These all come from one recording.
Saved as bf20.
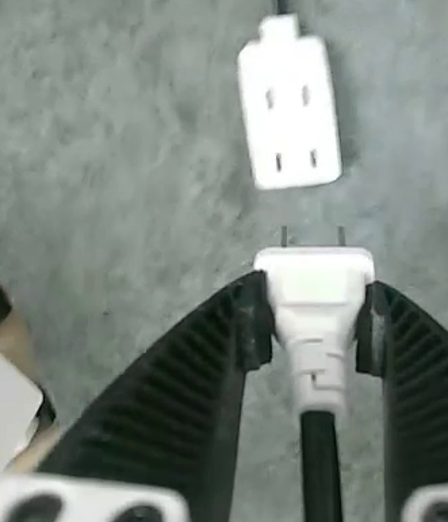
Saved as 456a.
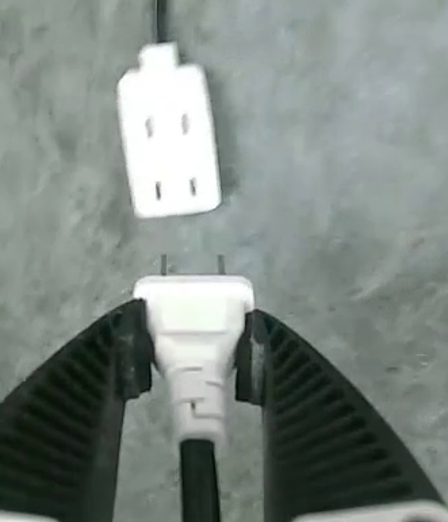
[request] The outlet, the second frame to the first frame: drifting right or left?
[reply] right
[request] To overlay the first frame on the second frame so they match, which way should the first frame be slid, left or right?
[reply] left
